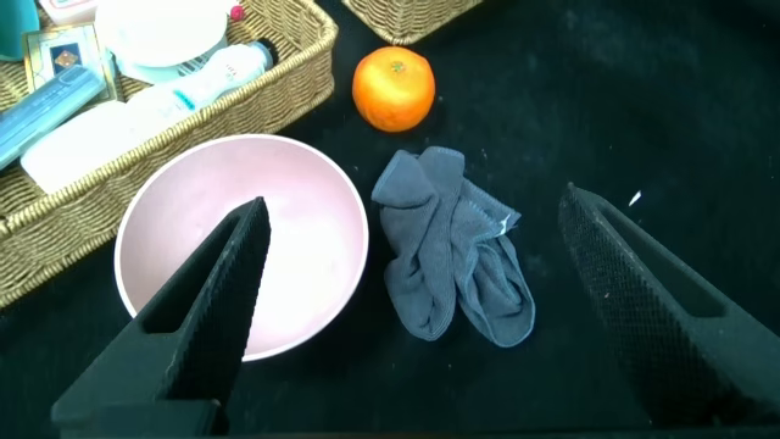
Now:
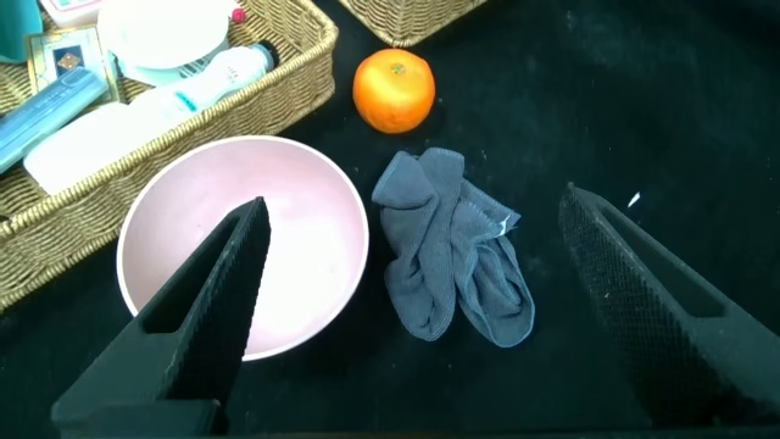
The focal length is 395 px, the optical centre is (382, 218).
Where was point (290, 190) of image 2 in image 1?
[289, 189]
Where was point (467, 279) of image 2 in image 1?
[467, 279]
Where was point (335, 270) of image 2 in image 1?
[335, 269]
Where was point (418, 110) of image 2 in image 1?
[418, 108]
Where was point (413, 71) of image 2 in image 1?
[413, 69]
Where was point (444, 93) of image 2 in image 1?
[444, 91]
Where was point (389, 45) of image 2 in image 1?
[389, 43]
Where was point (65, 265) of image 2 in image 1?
[62, 264]
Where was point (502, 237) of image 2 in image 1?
[503, 236]
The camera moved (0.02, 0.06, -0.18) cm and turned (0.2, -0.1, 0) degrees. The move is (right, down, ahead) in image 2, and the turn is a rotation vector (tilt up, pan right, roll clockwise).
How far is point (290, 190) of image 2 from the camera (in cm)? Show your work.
Match in image 1: (289, 189)
Lens distortion: small
Corrected for the turn = (289, 189) rotated by (-0.2, 0.1, 0) degrees = (290, 190)
Shift in x = 290 - 290 = 0 px, too small to triangulate
Estimated depth ~ 29.8 cm
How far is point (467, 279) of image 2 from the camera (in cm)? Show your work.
Match in image 1: (467, 279)
Lens distortion: small
Corrected for the turn = (467, 279) rotated by (-0.2, 0.1, 0) degrees = (468, 280)
Shift in x = 468 - 467 = 1 px, too small to triangulate
Estimated depth ~ 25.9 cm
